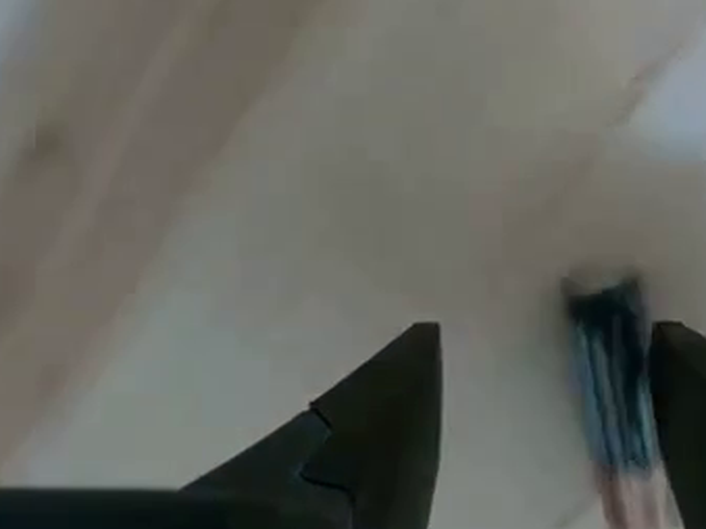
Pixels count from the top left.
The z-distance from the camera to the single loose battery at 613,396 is 11.7 cm.
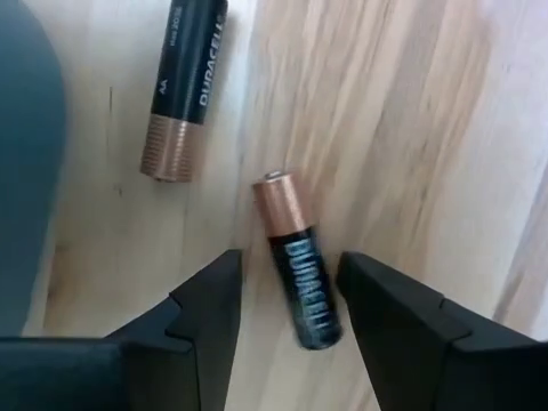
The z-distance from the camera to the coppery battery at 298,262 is 9.8 cm.
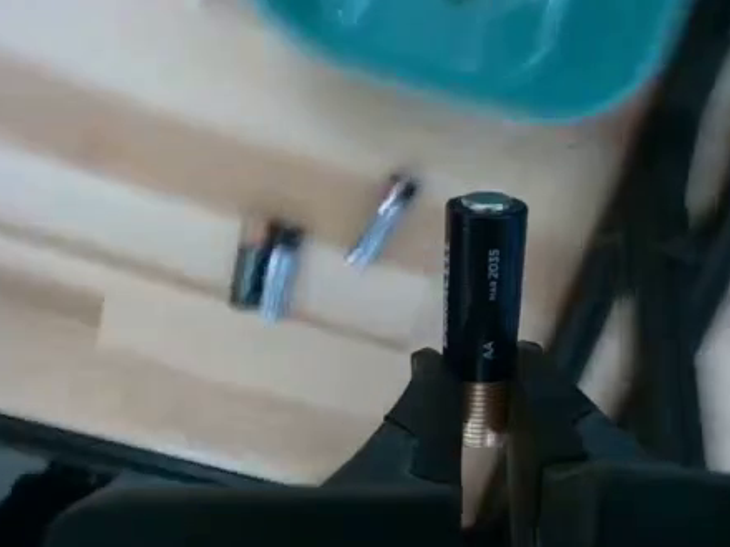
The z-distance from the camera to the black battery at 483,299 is 9.1 cm.
